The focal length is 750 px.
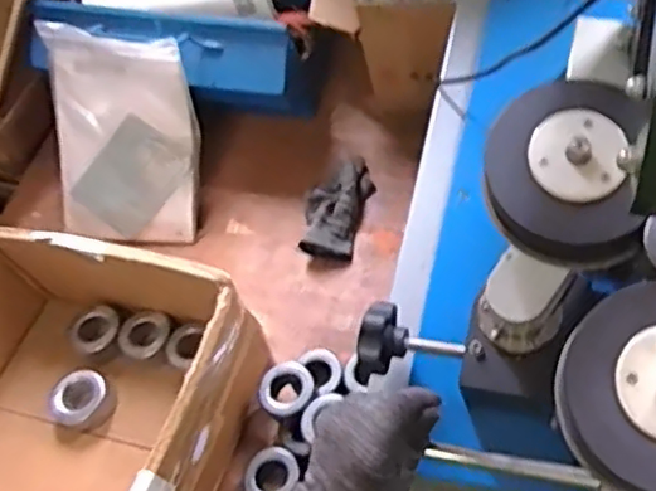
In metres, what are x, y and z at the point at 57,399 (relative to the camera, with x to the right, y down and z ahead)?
(-0.297, 0.174, 0.945)

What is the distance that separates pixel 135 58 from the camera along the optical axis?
1.016 metres

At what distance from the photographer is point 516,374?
620mm

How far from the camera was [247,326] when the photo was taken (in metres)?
0.880

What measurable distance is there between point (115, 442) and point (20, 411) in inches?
5.14

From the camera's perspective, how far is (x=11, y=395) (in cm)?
99.1

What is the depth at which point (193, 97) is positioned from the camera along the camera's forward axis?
1.044m

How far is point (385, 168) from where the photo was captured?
3.620 ft

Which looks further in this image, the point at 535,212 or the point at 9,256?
the point at 9,256

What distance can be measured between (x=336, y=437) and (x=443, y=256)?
26.2 centimetres

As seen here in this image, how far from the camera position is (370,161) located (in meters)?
1.100

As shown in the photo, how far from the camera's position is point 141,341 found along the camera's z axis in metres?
0.978

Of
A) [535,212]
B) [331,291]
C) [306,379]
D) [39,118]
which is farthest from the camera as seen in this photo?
[39,118]

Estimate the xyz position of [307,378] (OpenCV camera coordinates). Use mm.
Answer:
(-16, 148, 870)

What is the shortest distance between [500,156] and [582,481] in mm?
243

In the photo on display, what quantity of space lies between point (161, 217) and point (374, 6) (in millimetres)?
395

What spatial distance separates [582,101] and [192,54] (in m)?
0.613

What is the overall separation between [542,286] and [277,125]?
62.4 centimetres

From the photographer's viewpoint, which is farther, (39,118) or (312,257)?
(39,118)

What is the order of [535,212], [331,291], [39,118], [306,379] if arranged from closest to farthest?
1. [535,212]
2. [306,379]
3. [331,291]
4. [39,118]

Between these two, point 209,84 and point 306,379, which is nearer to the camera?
point 306,379

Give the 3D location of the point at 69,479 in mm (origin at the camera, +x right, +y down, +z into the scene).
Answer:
(-275, 259, 921)

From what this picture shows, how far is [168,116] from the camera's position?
3.407ft
